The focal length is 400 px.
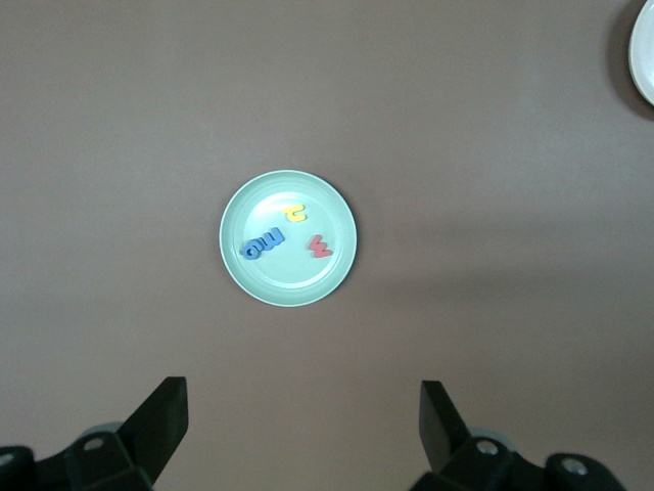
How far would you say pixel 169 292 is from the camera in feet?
2.020

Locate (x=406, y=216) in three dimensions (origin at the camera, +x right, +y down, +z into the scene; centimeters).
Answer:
(11.3, -5.0, 59.2)

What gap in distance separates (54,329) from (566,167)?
2.715 feet

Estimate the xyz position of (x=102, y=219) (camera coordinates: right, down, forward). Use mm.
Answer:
(-348, -46, 602)

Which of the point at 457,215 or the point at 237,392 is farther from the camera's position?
the point at 237,392

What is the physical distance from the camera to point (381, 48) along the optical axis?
0.561 metres

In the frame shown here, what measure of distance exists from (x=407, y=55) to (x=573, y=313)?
46.3 centimetres

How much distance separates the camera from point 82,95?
0.578m

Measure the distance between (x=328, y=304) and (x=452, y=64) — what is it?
0.394 m

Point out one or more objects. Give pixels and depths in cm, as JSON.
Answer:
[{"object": "table", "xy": [491, 153], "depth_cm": 57.7}]

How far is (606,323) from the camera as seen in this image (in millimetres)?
609

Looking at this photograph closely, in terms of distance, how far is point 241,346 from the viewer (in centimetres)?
62.6

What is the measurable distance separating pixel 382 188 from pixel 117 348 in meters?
0.489

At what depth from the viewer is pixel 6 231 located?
607 millimetres

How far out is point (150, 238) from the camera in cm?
60.5

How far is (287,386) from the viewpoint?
63.3cm

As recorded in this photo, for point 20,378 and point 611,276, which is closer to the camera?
point 611,276
